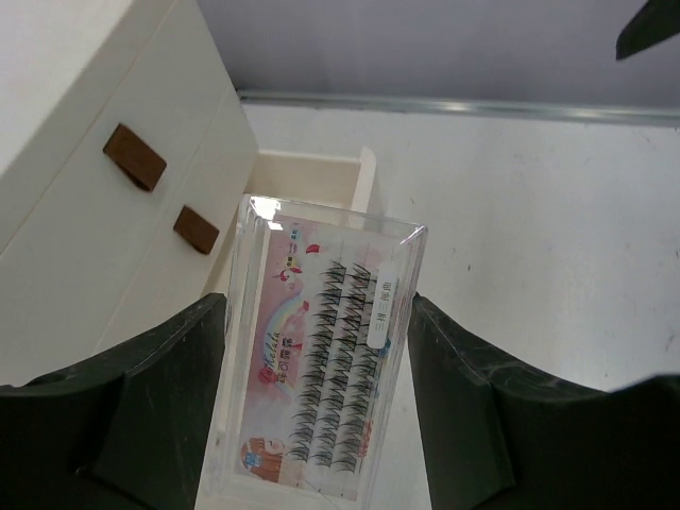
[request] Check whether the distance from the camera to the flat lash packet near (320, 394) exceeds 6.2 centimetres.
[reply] yes
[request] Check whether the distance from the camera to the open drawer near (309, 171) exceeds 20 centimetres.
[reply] yes
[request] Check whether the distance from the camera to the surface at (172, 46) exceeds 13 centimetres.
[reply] yes
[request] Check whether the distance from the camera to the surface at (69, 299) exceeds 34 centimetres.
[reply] no
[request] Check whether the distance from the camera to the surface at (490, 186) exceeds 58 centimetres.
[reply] no
